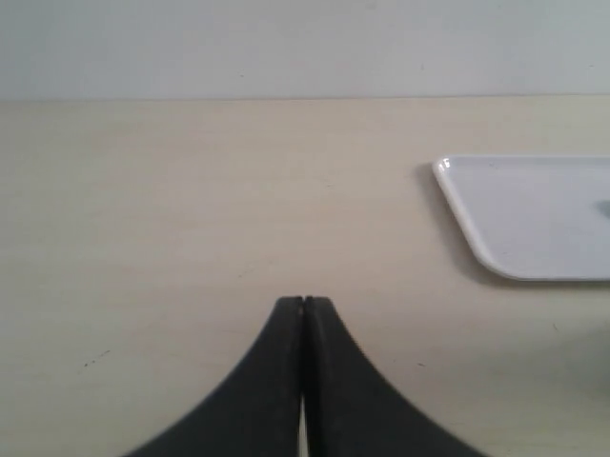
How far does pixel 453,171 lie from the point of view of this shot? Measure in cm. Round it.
46 cm
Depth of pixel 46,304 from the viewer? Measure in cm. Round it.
33 cm
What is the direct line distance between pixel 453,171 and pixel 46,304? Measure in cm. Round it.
37 cm
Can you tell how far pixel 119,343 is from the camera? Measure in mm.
304 mm
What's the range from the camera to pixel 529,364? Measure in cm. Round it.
29 cm
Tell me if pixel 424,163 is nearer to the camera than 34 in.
yes
